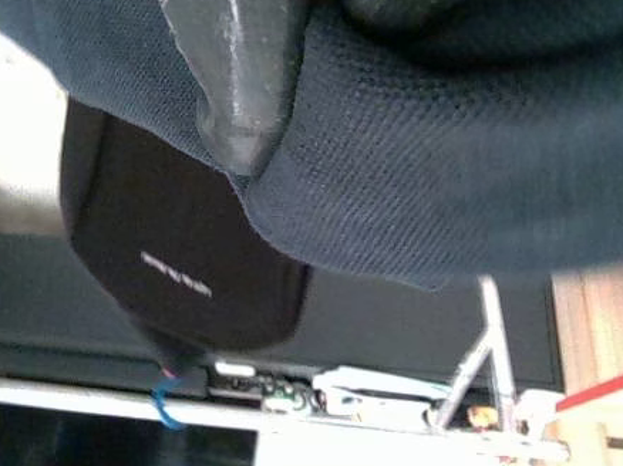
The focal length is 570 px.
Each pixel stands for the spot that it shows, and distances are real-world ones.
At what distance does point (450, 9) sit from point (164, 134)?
0.066 metres

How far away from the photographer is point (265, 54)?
2.48 inches

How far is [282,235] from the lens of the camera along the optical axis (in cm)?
8.5

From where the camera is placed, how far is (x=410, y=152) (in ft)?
0.211

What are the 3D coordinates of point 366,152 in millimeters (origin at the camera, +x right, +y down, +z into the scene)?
(6, -9, 66)

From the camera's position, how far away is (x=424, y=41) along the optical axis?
64 mm

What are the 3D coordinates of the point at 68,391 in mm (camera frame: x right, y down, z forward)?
(-365, 239, 843)

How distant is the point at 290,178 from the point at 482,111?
27mm

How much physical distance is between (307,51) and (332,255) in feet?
0.094

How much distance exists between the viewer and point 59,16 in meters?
0.112

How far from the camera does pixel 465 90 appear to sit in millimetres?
61

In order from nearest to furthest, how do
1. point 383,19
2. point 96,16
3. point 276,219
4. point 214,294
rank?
point 383,19 < point 276,219 < point 96,16 < point 214,294

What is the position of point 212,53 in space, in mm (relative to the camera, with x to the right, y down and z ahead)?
(-12, -21, 65)

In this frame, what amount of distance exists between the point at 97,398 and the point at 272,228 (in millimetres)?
840

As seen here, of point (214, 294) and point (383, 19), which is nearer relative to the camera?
point (383, 19)

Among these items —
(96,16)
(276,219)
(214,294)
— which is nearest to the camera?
(276,219)

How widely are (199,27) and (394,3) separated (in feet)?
0.072

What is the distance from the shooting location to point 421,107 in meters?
0.062

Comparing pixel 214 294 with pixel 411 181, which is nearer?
pixel 411 181

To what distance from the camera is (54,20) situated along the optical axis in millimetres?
113

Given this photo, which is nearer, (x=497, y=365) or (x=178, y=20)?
(x=178, y=20)

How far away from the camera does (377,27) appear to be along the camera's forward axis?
0.062 metres

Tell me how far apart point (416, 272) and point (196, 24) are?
0.139 ft
